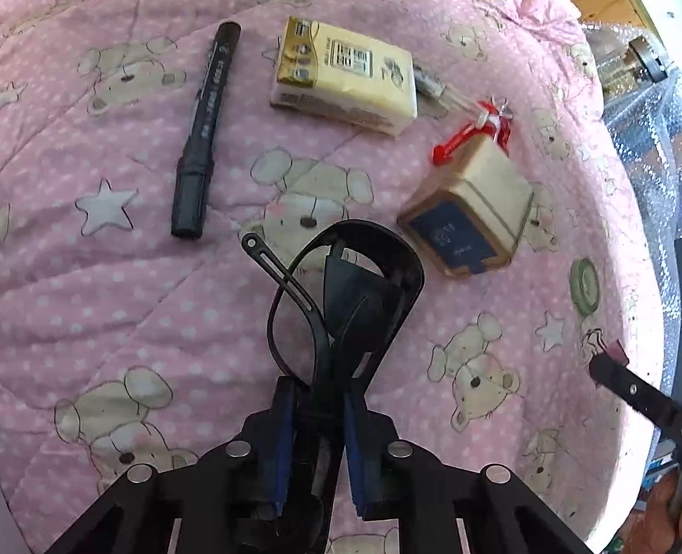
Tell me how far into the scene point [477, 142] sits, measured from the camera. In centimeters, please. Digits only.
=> 13.9
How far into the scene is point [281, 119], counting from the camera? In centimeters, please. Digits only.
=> 14.7
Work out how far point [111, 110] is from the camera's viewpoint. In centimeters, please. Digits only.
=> 11.4
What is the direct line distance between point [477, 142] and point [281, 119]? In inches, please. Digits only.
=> 3.8
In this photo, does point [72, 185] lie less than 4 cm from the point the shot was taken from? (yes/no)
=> No
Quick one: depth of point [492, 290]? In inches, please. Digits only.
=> 7.1
